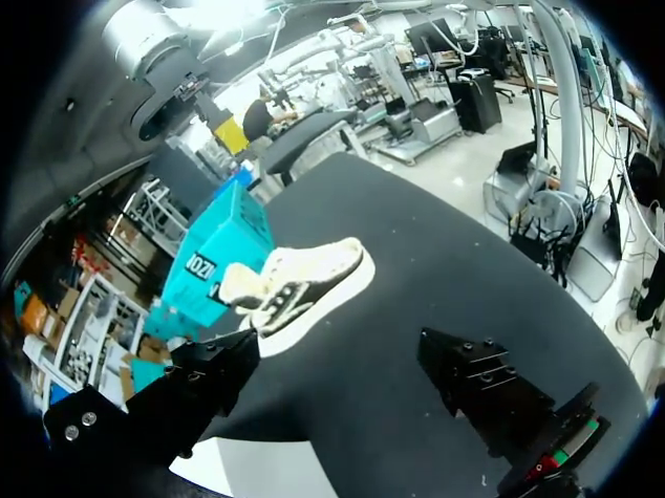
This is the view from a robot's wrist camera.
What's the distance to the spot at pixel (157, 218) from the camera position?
317 cm
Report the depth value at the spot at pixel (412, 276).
30 cm
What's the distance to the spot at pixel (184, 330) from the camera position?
170 cm
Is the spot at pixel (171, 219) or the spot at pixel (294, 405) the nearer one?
The spot at pixel (294, 405)
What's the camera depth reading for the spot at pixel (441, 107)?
163 cm
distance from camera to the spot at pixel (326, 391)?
25 cm
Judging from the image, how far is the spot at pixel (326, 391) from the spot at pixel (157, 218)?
444 cm
